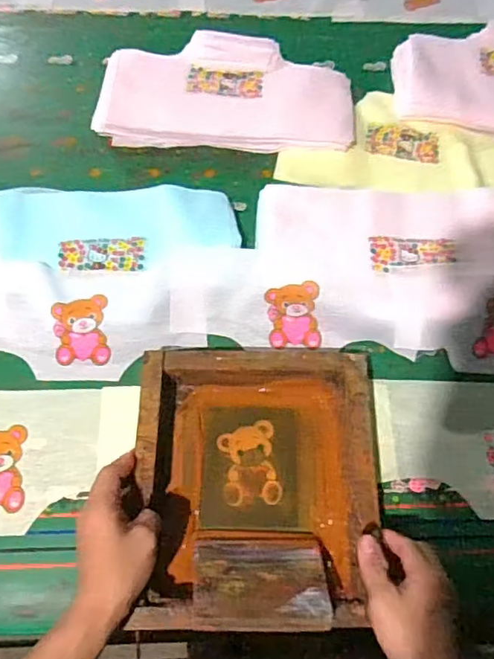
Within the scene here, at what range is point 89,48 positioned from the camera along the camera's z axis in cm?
79.8

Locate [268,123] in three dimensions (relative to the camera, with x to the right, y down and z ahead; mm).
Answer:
(29, -272, 733)

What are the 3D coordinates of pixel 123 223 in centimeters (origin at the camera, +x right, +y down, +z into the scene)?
(-14.7, -12.6, 65.2)

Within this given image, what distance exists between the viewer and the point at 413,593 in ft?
1.436

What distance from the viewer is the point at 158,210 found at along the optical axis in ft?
2.163

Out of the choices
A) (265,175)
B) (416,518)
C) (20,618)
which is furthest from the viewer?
(265,175)

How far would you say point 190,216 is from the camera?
66.0 cm

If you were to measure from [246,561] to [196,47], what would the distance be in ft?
2.161

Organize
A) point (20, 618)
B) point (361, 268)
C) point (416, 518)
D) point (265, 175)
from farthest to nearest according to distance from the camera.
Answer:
point (265, 175) > point (361, 268) > point (416, 518) > point (20, 618)

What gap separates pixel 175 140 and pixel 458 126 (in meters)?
0.382

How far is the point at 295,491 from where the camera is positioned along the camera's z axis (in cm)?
56.7

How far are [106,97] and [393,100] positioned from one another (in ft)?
1.296

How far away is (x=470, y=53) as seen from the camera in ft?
2.576

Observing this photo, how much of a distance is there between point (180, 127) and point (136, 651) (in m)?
0.604

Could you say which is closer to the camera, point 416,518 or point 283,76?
point 416,518

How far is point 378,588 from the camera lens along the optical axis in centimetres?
44.8

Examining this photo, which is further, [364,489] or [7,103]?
[7,103]

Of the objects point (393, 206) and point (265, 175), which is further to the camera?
point (265, 175)

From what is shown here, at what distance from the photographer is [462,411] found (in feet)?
2.056

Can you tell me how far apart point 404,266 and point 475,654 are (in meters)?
0.396

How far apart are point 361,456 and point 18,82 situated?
0.678 m

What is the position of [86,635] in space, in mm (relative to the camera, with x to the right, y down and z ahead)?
(-123, 235, 408)

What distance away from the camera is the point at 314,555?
0.515m
